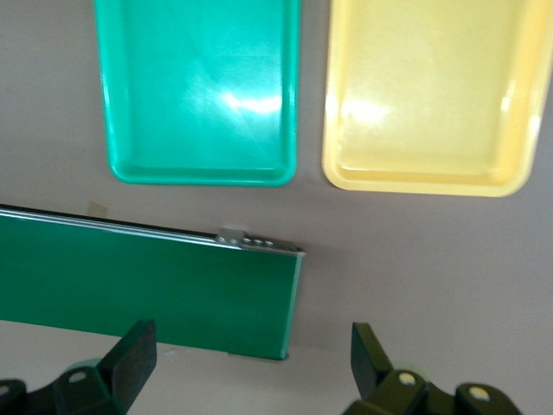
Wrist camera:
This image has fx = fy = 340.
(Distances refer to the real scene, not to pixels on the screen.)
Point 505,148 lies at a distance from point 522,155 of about 21 millimeters.
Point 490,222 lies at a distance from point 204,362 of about 476 millimeters.
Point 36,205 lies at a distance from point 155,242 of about 220 millimeters.
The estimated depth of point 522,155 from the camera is 426 millimeters.
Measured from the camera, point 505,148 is 438 millimeters away.
